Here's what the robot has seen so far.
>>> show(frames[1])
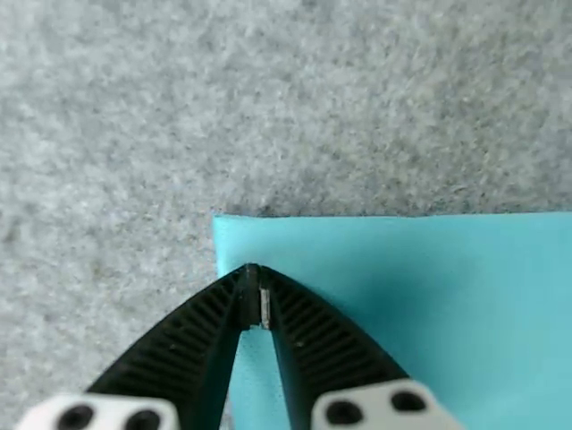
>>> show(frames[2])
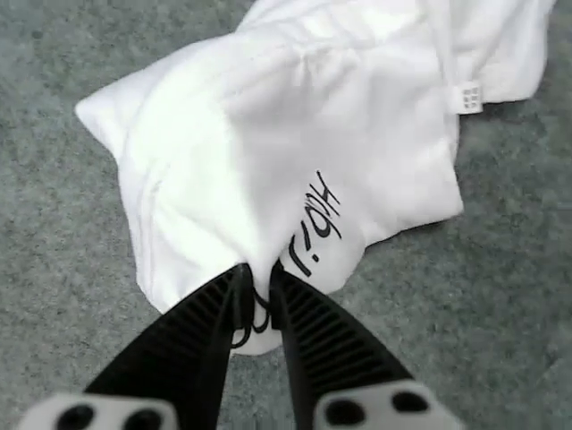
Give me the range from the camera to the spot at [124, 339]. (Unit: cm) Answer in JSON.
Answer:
{"estimate_cm": 22.5}
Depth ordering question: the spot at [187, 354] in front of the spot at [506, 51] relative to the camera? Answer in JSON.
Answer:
{"estimate": true}
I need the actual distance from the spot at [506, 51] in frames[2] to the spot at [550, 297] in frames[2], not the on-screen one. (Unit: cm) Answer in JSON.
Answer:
{"estimate_cm": 13.3}
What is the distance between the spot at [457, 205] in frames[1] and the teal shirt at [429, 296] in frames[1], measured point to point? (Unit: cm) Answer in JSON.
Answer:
{"estimate_cm": 2.8}
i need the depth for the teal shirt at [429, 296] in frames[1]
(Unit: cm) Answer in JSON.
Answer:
{"estimate_cm": 12.2}
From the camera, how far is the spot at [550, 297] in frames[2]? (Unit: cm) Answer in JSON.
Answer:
{"estimate_cm": 22.2}
